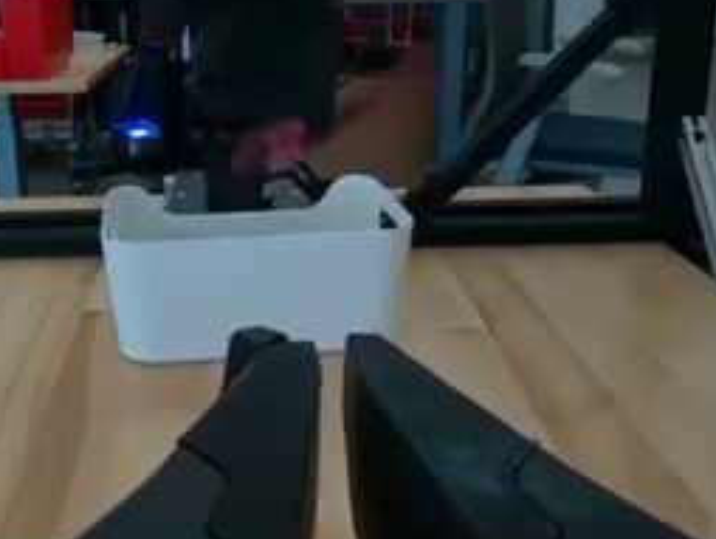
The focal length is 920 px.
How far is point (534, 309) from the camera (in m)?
0.647
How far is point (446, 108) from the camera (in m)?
2.590
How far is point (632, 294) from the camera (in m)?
0.669
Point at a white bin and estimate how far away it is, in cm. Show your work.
Pixel: (294, 272)
Edge pixels: (107, 276), (405, 262)
Size in pixels = sqrt((405 - 107)^2 + (276 - 262)^2) = 298 px
Actual size ≈ 18.2 cm
Distance = focal length * actual size / size in pixels = 920 * 18.2 / 298 = 56.2 cm
